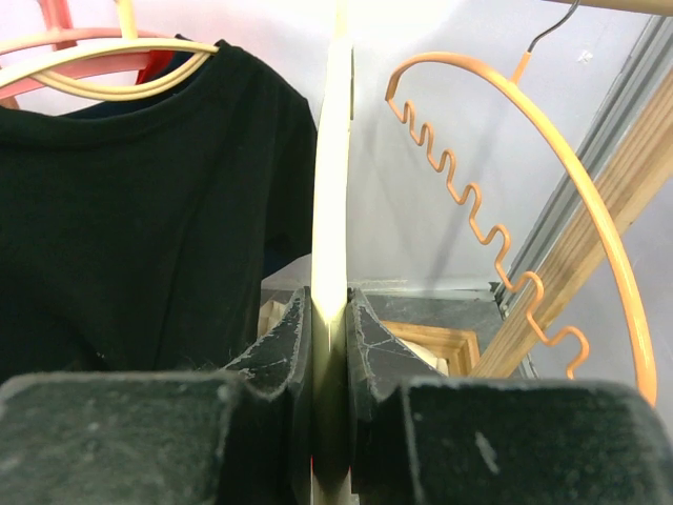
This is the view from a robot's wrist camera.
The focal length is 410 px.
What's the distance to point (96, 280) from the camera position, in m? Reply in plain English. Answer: Along the camera's viewing axis, point (96, 280) is 0.290 metres out.
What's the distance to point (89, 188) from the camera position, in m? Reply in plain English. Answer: Along the camera's viewing axis, point (89, 188) is 0.272 metres out.
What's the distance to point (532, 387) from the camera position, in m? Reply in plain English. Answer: Along the camera's viewing axis, point (532, 387) is 0.034 metres out.
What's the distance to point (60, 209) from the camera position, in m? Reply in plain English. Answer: Along the camera's viewing axis, point (60, 209) is 0.257 metres out.
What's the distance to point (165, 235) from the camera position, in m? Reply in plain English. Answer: Along the camera's viewing axis, point (165, 235) is 0.346 metres out.
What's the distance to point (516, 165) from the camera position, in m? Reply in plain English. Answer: Along the camera's viewing axis, point (516, 165) is 0.622 metres out.
